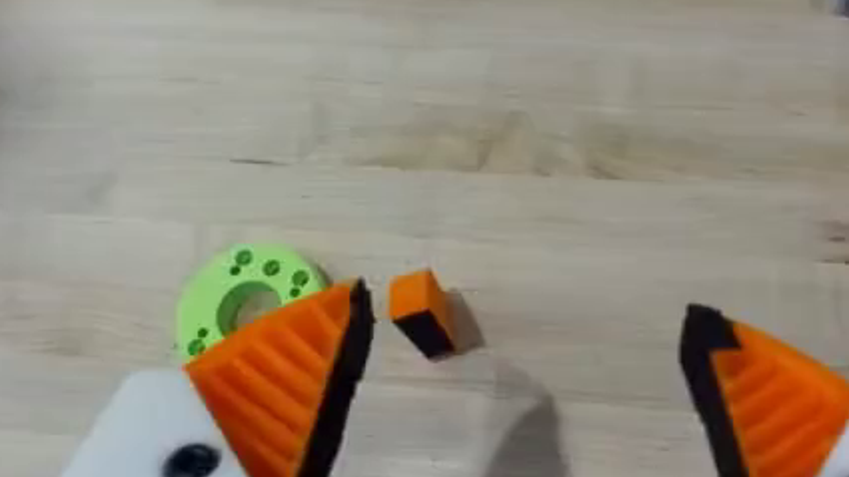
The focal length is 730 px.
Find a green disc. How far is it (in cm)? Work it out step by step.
Pixel: (258, 272)
Edge pixels: (176, 322), (299, 256)
Apparent size = √((299 - 176)² + (322 - 256)²) = 140 px
Physical size ≈ 7.9 cm
Depth = focal length · physical size / apparent size = 730 · 7.9 / 140 = 41.2 cm
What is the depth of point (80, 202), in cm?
47.4
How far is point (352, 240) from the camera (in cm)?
44.7
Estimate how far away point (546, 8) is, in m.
0.49
